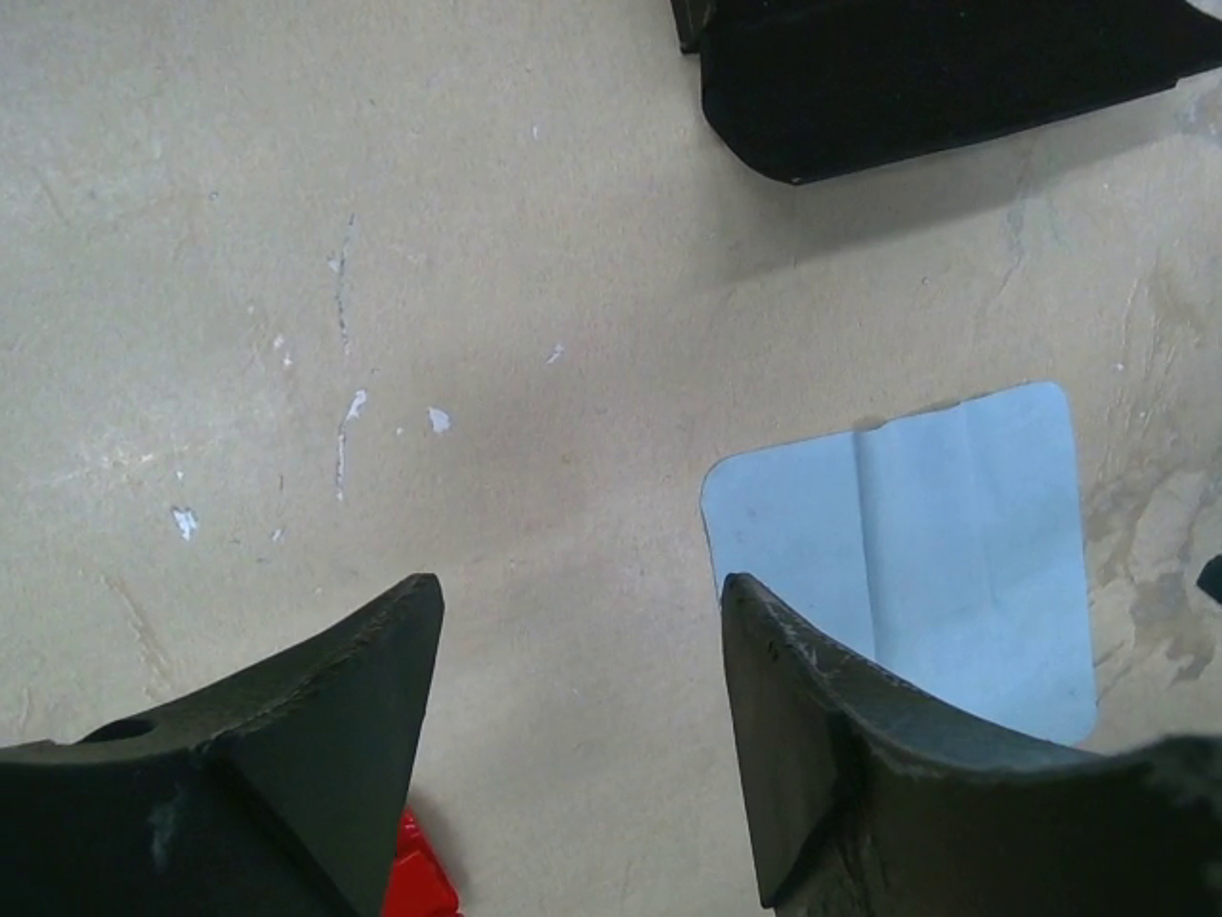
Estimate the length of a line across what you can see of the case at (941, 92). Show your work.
Actual size ~ 12.0 cm
Endpoints: (701, 92), (1158, 92)
Size in the image = 1158 - 701 = 457 px
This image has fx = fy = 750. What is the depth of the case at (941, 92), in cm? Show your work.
Distance from the camera = focal length * actual size / size in the image = 750 * 12.0 / 457 = 19.7 cm
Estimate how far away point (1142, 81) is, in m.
0.195
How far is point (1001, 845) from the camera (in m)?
0.049
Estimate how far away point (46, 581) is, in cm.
19.0
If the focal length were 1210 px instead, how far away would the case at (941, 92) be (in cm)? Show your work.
Distance from the camera = focal length * actual size / size in the image = 1210 * 12.0 / 457 = 31.8 cm
